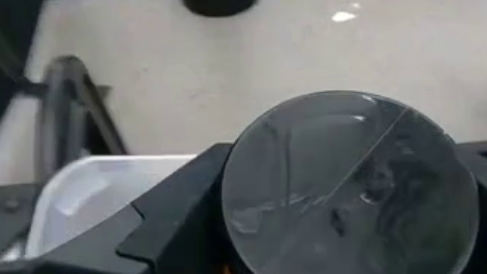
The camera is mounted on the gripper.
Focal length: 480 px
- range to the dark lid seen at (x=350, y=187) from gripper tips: 0.030m
